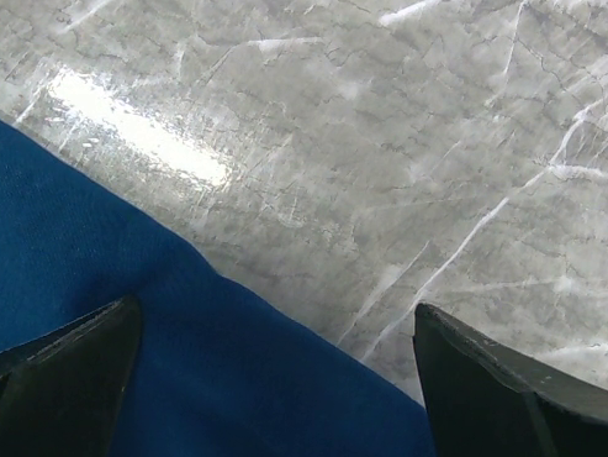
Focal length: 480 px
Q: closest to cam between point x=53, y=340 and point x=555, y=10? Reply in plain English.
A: Of point x=53, y=340 and point x=555, y=10, the shallower in depth is point x=53, y=340.
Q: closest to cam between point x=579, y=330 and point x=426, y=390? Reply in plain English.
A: Of point x=579, y=330 and point x=426, y=390, the shallower in depth is point x=426, y=390.
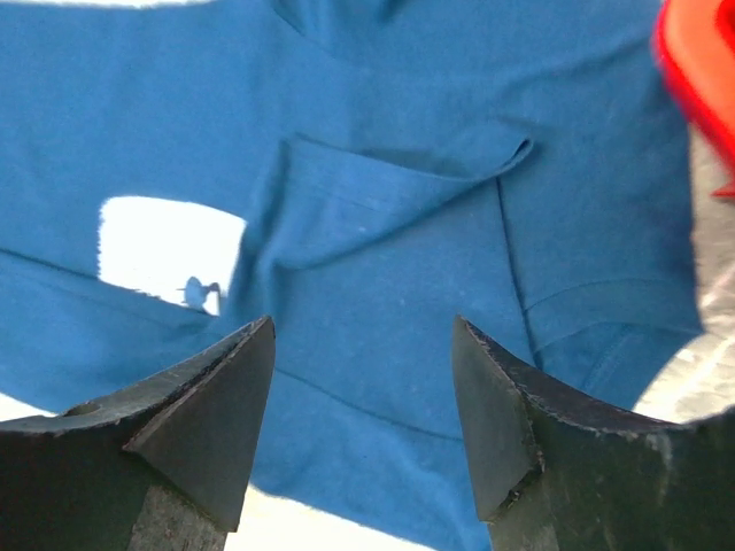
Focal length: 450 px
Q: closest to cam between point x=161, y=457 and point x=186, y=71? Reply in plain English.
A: Of point x=161, y=457 and point x=186, y=71, the shallower in depth is point x=161, y=457.
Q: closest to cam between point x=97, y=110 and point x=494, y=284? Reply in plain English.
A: Of point x=97, y=110 and point x=494, y=284, the shallower in depth is point x=494, y=284.
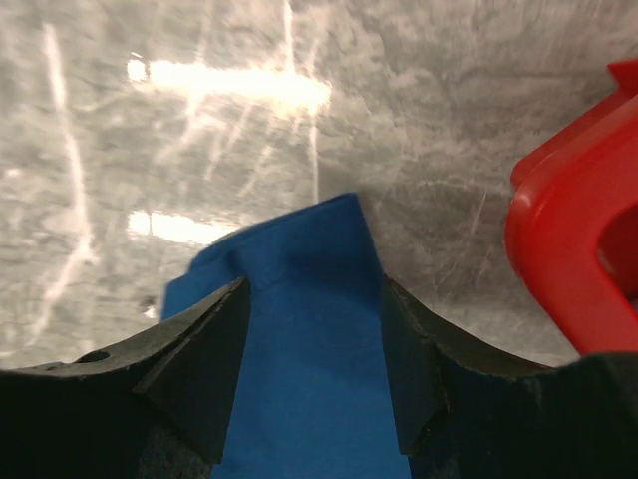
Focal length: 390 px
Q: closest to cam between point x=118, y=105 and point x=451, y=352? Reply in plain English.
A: Of point x=118, y=105 and point x=451, y=352, the shallower in depth is point x=451, y=352.
